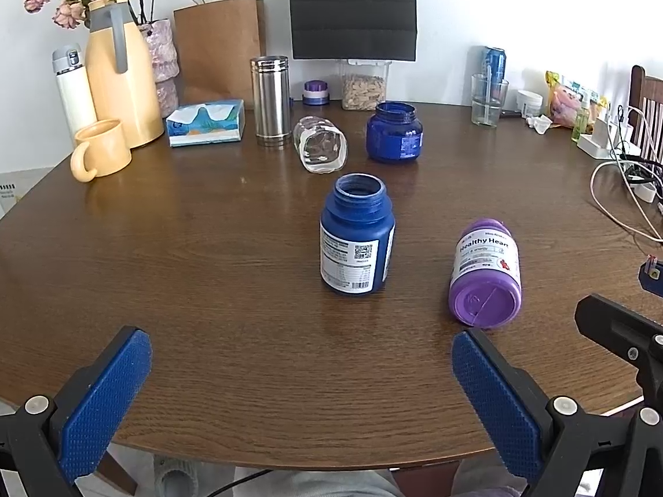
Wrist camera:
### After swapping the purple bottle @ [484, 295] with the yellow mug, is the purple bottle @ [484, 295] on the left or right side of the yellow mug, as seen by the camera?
left

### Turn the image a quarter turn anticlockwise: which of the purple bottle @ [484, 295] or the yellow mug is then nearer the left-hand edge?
the yellow mug

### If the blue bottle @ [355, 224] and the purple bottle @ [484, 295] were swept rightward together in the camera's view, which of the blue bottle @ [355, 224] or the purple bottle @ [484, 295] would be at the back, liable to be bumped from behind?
the blue bottle

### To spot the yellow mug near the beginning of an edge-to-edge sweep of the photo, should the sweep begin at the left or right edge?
left

